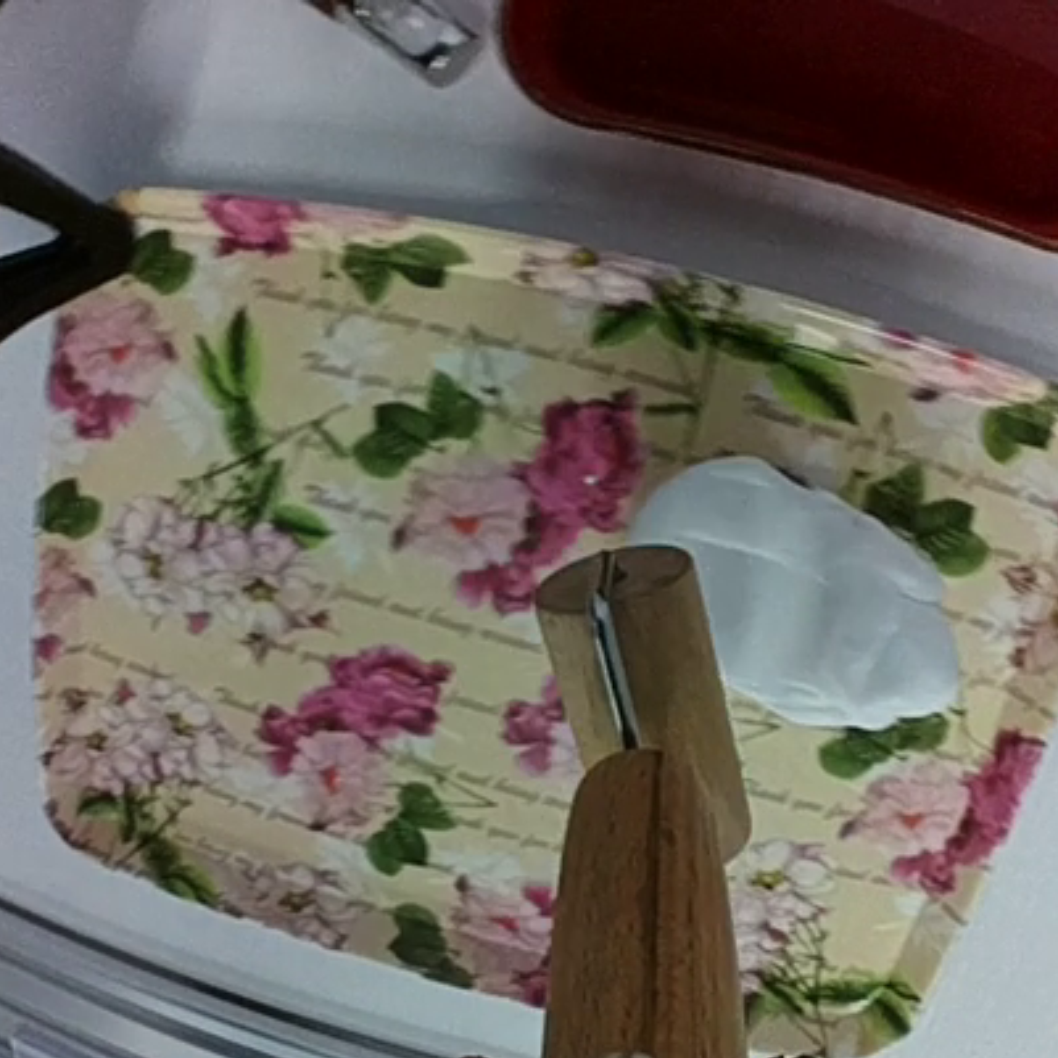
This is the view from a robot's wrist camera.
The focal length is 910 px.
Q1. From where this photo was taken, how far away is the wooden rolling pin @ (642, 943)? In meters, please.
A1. approximately 0.099 m

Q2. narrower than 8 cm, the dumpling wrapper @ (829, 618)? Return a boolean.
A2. true

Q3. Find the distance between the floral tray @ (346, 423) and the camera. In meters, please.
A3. approximately 0.229 m

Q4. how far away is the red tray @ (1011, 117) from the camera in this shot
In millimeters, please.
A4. approximately 198 mm

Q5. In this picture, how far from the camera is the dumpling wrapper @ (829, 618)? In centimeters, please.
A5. approximately 22.0 cm

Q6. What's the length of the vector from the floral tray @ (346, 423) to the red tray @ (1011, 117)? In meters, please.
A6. approximately 0.194 m

